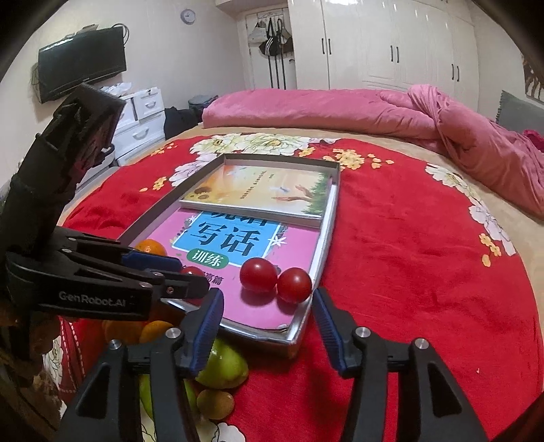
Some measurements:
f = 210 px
<question>If your eyes travel down the frame, which of the tomato at [257, 272] or the green fruit at [225, 370] is the final one they meet?</question>
<answer>the green fruit</answer>
<question>Suppose the tomato at [257, 272] and the green fruit at [225, 370] were aligned directly in front of the lens, one behind the other. Which would be hidden, the tomato at [257, 272] or the green fruit at [225, 370]?</question>
<answer>the tomato</answer>
